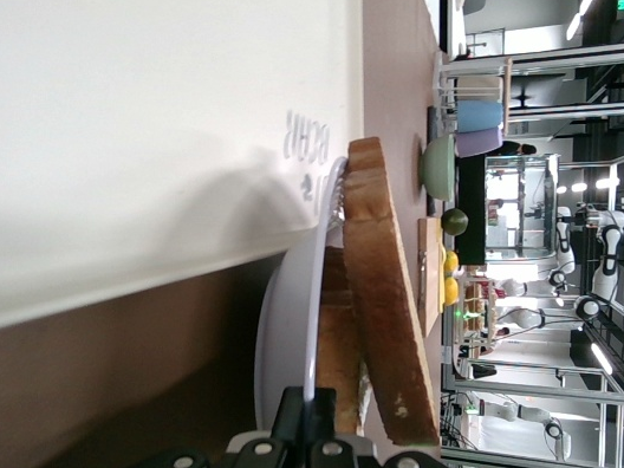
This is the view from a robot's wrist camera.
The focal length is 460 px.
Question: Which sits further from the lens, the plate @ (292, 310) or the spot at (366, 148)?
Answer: the spot at (366, 148)

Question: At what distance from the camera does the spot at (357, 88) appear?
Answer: 16.3 in

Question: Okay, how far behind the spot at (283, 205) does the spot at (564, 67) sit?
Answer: 35.1 in

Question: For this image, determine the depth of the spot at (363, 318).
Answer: 6.2 in

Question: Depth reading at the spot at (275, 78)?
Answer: 10.7 in

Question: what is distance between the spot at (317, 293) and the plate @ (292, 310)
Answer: 0.6 in

